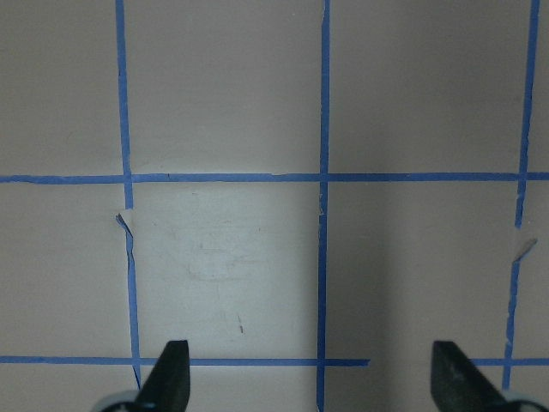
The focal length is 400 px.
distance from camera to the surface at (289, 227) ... 49.7 centimeters
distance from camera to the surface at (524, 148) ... 48.1 centimeters
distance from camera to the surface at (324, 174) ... 48.8 centimeters
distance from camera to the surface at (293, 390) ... 52.3 centimeters
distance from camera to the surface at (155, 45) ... 47.1 centimeters
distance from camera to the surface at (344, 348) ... 51.5 centimeters
